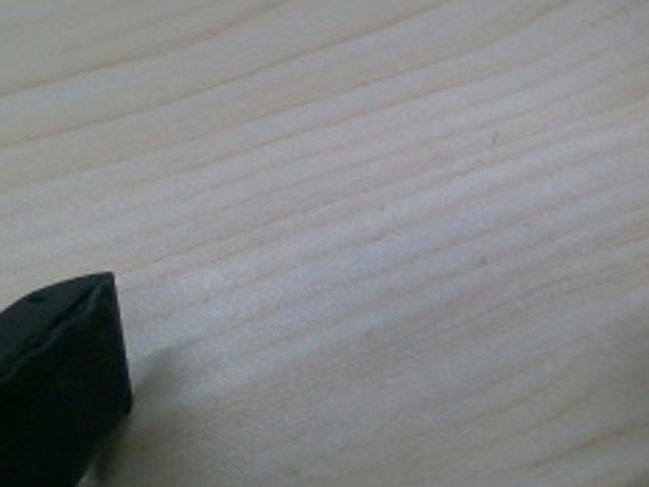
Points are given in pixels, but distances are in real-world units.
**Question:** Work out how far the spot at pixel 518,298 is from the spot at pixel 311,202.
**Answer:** About 1.6 inches.

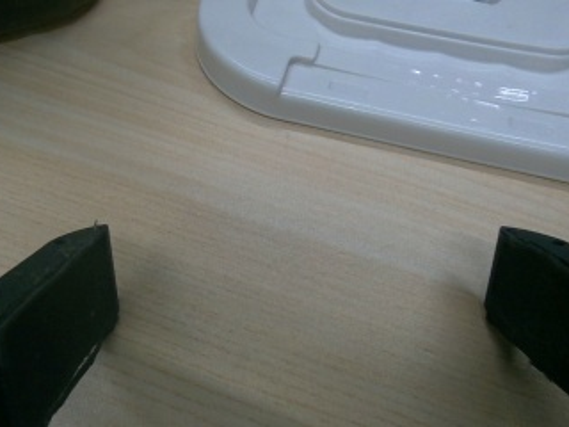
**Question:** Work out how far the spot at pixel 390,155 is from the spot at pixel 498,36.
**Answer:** About 2.2 inches.

